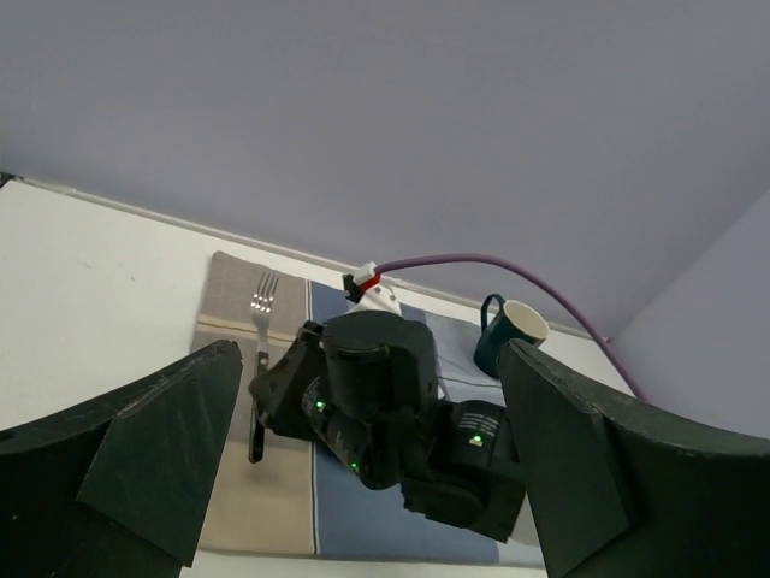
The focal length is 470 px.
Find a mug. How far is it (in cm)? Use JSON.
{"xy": [517, 322], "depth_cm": 71.5}
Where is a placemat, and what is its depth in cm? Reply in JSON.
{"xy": [292, 505], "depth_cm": 45.5}
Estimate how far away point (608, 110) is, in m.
0.707
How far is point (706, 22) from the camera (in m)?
0.643
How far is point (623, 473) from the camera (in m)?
0.073
